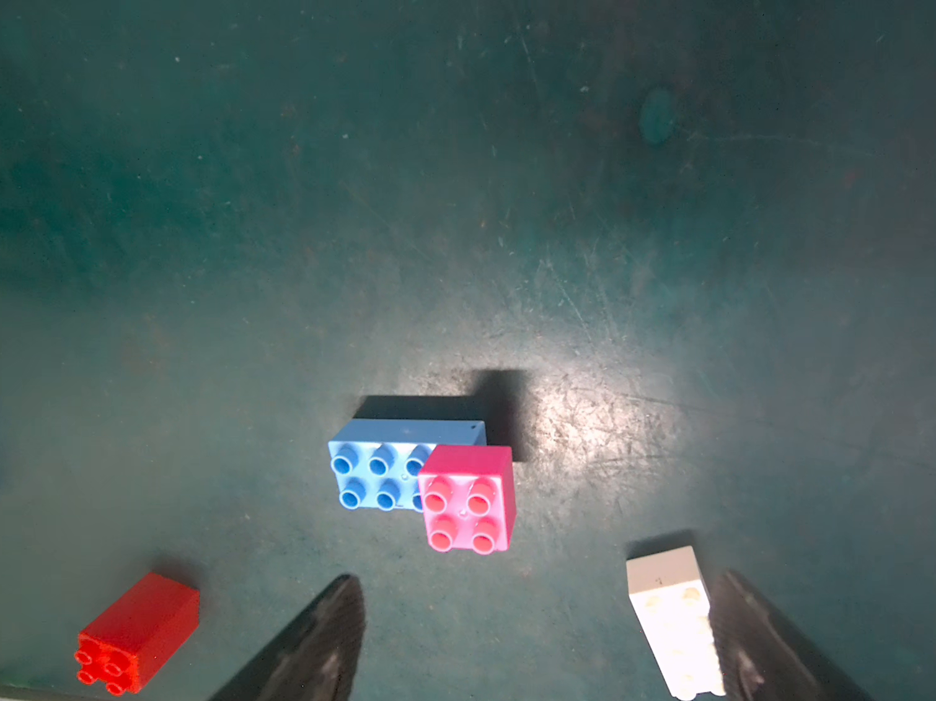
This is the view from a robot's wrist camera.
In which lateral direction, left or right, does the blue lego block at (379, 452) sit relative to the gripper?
Left.
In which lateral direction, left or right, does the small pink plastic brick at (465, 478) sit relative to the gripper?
Left.
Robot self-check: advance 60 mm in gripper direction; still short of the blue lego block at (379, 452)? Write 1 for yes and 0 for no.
1
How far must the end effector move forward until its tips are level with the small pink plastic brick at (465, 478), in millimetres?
57 mm.
